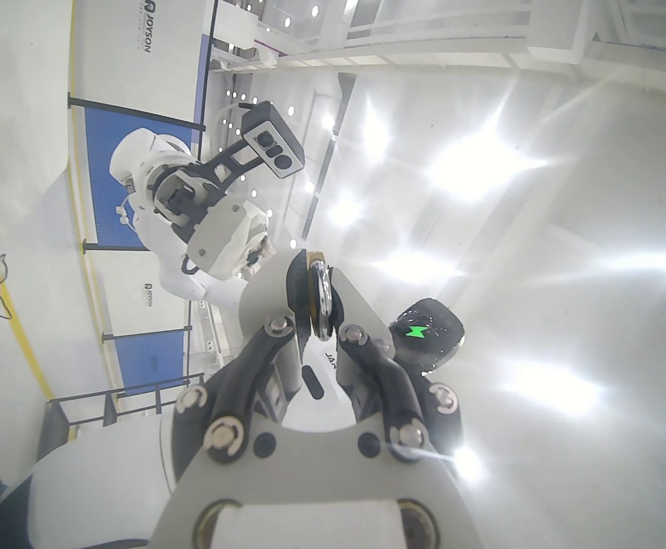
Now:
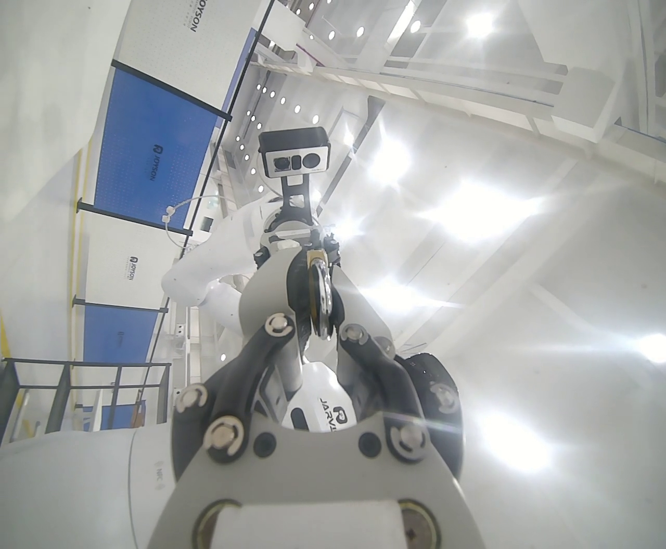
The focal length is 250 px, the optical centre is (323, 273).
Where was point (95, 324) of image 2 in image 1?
[128, 354]
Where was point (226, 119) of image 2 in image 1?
[200, 130]
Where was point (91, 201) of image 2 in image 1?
[95, 240]
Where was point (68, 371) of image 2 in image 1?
[110, 400]
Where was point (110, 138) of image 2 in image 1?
[97, 176]
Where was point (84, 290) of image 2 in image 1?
[109, 325]
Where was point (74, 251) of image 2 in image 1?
[91, 291]
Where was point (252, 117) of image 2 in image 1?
[229, 125]
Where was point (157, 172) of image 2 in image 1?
hidden
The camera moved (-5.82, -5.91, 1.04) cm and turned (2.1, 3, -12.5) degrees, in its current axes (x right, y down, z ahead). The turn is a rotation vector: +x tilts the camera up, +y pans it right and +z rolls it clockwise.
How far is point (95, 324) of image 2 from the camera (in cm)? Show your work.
In image 1: (128, 354)
Lens distortion: too large to triangulate
Depth: about 349.4 cm
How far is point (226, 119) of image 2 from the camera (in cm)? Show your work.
In image 1: (200, 130)
Lens distortion: small
Without the rotation = (200, 130) rotated by (-2.1, -3, 12.5) degrees = (220, 114)
Disparity in x = 220 - 226 = -6 px, too small to triangulate
Depth: about 256.6 cm
